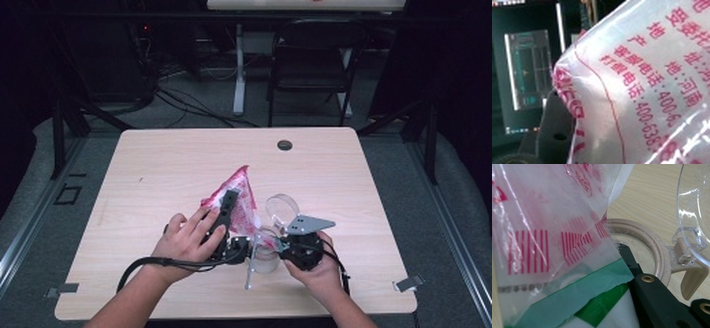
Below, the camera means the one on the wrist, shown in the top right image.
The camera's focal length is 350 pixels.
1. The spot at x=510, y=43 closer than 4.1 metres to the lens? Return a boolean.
True
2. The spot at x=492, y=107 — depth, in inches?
88.0
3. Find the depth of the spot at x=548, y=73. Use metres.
1.987
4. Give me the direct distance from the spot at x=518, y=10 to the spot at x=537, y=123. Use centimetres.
65.3
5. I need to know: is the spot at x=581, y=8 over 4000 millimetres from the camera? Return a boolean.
False
